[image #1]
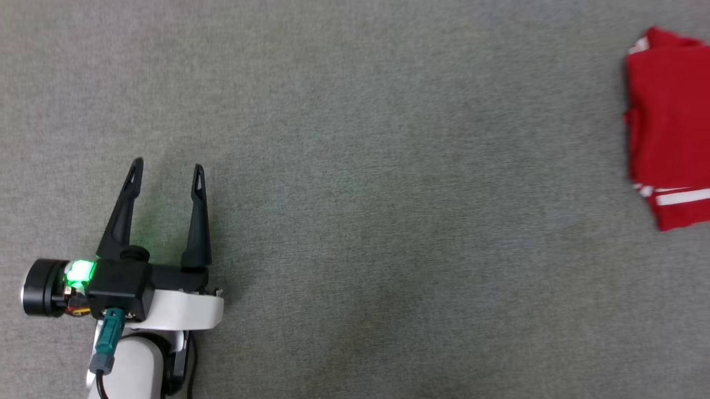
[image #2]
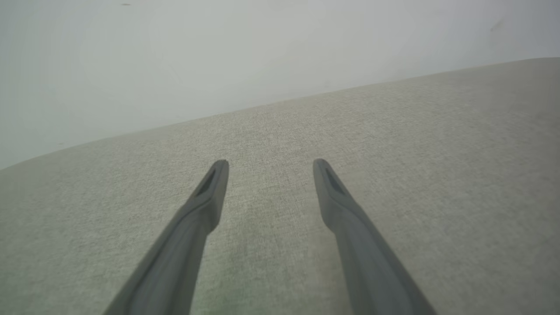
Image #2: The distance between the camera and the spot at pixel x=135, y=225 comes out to 16.5 centimeters.
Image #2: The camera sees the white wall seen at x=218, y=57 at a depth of 34.9 centimeters.
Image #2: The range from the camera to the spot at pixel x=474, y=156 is 17.8 centimeters.
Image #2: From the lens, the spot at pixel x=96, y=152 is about 29.5 centimeters away.
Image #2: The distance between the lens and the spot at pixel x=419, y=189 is 15.8 centimeters.
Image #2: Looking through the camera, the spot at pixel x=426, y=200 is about 14.9 centimeters away.
